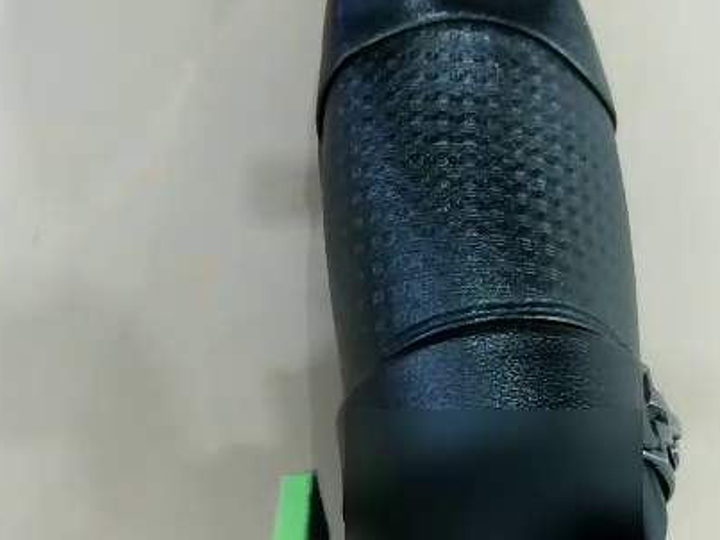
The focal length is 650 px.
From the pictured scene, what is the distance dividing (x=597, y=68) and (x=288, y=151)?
0.09 m

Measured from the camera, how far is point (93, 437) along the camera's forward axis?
0.19 metres

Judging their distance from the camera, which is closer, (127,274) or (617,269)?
(617,269)

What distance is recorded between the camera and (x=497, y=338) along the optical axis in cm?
12.0

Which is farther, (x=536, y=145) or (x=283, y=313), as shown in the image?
(x=283, y=313)

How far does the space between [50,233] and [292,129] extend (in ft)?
0.27

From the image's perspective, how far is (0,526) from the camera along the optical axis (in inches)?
7.62

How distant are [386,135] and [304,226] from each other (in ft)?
0.19

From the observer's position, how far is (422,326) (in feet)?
0.41

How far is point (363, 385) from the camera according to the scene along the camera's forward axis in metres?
0.13

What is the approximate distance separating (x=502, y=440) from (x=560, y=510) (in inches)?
0.59

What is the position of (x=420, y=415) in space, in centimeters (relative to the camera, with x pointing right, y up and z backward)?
(1.1, -2.5, -11.1)

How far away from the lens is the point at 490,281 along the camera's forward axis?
12.7cm

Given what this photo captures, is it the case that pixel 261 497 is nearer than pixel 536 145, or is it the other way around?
pixel 536 145

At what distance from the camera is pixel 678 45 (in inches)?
7.69

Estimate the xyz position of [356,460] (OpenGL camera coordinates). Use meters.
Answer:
(-0.001, -0.035, -0.116)

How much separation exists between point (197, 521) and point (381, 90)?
5.76 inches

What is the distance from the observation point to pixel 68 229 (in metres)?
0.19

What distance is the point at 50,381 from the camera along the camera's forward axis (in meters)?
0.19

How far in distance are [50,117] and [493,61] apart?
0.13 meters

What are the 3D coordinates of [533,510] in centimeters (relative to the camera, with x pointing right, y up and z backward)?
(2.7, -3.7, -9.4)
